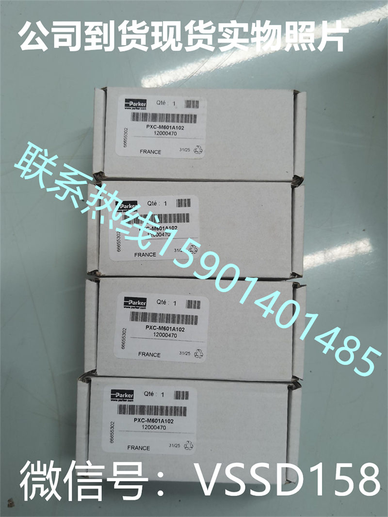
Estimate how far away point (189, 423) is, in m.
0.299
